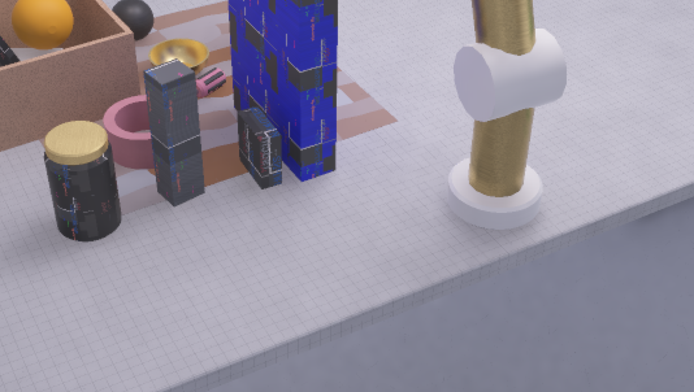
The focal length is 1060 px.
If I'm looking through this camera, how far away is the screwdriver at 209,82? No need to be exact. Write numbers in words.
one hundred fifty-one centimetres
What's the distance to the spot at pixel 96,379 from the camera position? No need to be exact. Write numbers in words.
one hundred ten centimetres
How far do you reckon the screwdriver at 209,82 is from the box at 174,131? No need to be exact. Write numbers in words.
twenty-six centimetres
Tell me which of the bowl at 181,49 and the spot at pixel 63,281 sits nearer to the lens.
the spot at pixel 63,281
What is the distance between the camera and the spot at pixel 1,17? No need to be exact. Write numbers in words.
one hundred fifty-two centimetres
